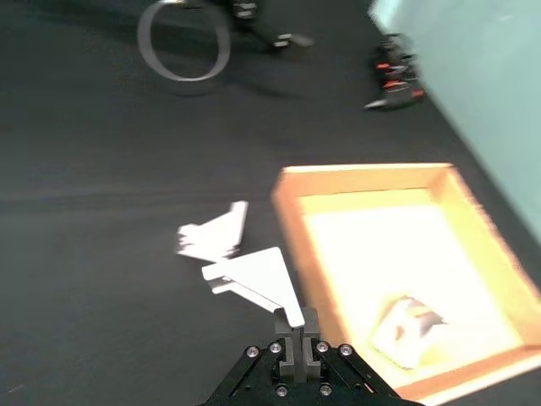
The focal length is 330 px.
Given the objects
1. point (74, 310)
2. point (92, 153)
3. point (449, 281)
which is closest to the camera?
point (74, 310)

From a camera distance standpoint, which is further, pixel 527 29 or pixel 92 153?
pixel 527 29

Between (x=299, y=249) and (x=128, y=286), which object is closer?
(x=128, y=286)

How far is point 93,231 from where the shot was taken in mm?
255

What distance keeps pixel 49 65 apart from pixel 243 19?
0.207 metres

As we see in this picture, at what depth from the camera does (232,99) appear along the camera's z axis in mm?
389

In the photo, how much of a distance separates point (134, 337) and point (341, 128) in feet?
1.062

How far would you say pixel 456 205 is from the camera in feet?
1.180

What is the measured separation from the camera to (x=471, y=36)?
76.3cm

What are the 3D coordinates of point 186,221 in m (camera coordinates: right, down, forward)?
(-0.071, 0.015, 0.283)

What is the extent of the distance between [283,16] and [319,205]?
14.86 inches

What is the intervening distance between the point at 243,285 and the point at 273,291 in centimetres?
1.3

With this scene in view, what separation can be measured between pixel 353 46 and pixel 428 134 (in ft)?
0.668

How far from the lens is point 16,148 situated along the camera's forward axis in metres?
0.276

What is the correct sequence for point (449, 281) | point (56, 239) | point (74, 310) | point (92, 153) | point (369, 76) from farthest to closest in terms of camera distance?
point (369, 76)
point (449, 281)
point (92, 153)
point (56, 239)
point (74, 310)

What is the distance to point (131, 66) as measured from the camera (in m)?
0.372

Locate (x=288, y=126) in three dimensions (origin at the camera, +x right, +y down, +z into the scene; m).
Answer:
(0.022, -0.091, 0.391)

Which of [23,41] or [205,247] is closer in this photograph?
[205,247]

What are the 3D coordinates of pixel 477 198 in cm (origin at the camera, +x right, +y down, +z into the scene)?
(26.1, -0.7, 41.6)

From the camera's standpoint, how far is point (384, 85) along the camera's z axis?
497 mm

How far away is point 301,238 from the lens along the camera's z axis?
0.902 feet

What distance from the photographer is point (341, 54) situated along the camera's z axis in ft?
1.729

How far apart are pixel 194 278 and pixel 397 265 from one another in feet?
0.626
